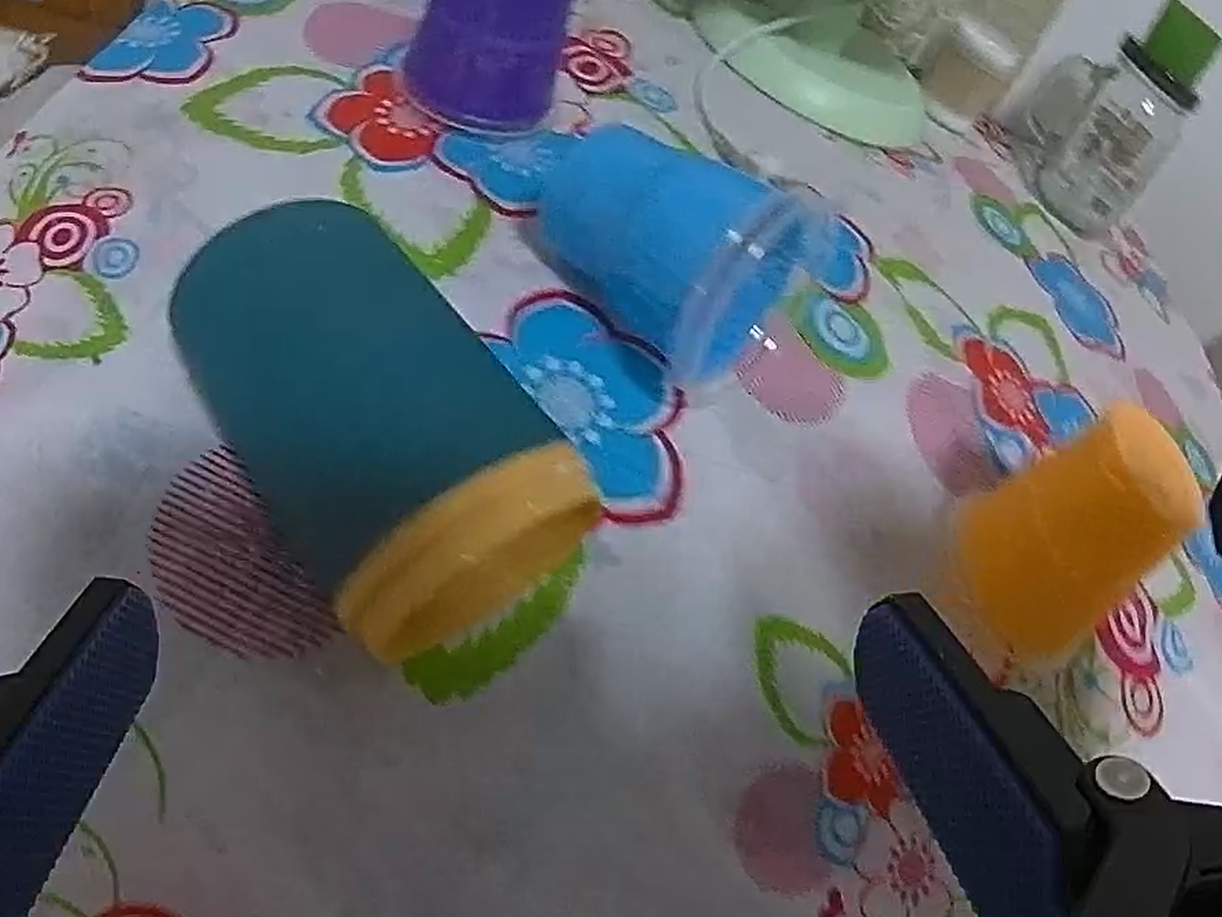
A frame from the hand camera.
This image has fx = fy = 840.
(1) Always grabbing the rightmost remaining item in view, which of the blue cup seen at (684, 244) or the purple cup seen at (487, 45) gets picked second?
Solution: The purple cup.
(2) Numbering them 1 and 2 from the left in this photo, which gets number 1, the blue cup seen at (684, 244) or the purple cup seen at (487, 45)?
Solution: The purple cup.
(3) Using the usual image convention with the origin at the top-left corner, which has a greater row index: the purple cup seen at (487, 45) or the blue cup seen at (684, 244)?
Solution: The blue cup.
